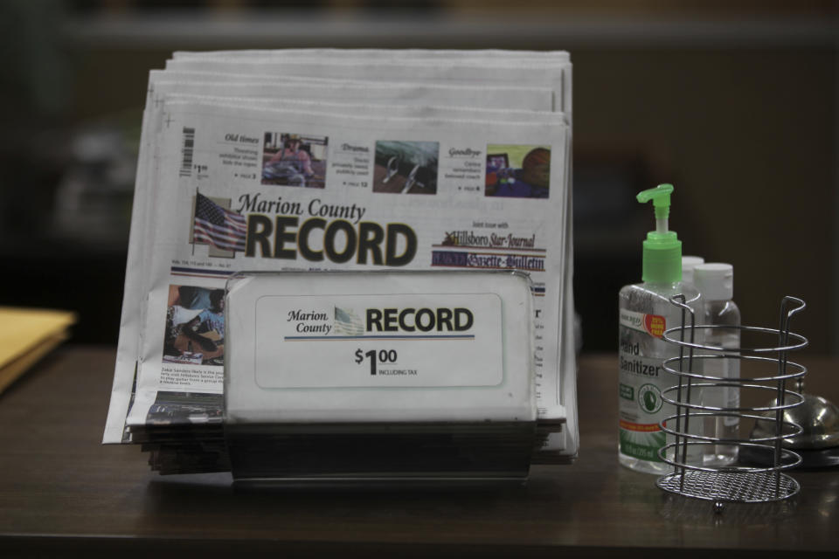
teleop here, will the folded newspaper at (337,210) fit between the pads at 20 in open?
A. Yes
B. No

A

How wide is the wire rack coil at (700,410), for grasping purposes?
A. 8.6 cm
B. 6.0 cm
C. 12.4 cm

A

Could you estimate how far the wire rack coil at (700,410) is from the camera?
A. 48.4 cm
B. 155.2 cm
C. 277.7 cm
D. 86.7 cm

D

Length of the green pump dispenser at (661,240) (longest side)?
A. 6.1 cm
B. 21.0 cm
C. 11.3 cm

A

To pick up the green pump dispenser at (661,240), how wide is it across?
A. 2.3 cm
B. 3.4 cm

A

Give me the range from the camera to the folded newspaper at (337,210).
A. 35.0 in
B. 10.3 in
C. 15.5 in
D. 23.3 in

A

